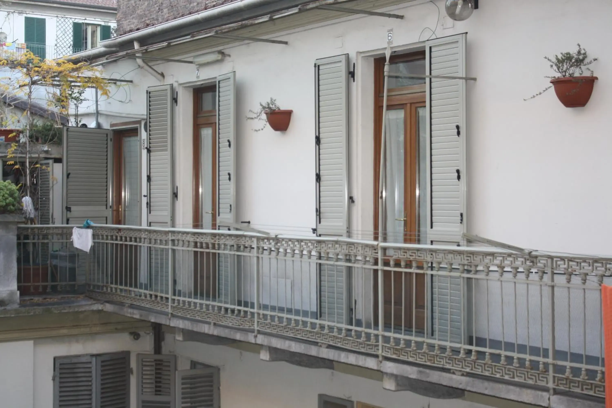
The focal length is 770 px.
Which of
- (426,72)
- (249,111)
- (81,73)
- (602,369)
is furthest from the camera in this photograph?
(81,73)

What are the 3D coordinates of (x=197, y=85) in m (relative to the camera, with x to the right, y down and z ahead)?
(-1.69, -1.85, 11.98)

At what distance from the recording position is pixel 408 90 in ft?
28.8

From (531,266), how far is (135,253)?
6911 mm

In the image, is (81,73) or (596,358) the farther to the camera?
(81,73)

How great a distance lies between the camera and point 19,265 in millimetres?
11461

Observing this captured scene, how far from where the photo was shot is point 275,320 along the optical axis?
8.38 meters

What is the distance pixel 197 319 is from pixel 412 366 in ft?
11.7

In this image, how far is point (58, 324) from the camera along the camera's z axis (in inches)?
448

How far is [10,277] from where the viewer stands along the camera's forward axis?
10.7 m

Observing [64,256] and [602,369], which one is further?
[64,256]

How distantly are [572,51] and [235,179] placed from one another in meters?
5.18

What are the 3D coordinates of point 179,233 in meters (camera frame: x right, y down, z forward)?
(-1.62, 0.38, 9.80)

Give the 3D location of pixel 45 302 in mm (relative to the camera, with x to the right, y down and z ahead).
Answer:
(-3806, 1442, 11172)

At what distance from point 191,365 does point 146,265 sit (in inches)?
74.5

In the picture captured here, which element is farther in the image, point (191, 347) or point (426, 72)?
point (191, 347)

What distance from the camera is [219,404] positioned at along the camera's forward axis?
1123cm

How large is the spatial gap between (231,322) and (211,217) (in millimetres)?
3138

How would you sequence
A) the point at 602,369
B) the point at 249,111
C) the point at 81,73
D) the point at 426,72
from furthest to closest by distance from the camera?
the point at 81,73, the point at 249,111, the point at 426,72, the point at 602,369

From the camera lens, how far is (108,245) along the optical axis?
437 inches

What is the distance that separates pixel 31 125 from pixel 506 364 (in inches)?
413

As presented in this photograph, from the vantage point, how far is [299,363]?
8.59 metres

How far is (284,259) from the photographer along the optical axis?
8281 mm
